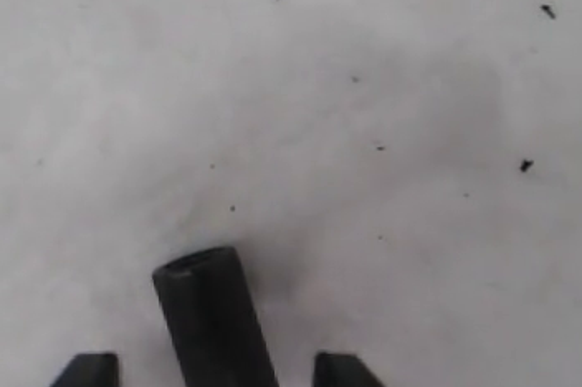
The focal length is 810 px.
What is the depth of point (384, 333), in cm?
18.1
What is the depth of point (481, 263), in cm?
18.3
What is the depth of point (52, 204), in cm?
16.9
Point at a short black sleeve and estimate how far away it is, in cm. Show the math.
Pixel: (219, 341)
Opposite edges: (177, 356), (262, 329)
Size in pixels = sqrt((262 - 177)**2 + (356 - 329)**2) = 89 px
True size ~ 1.8 cm
Depth = focal length * true size / size in pixels = 810 * 1.8 / 89 = 16.4 cm
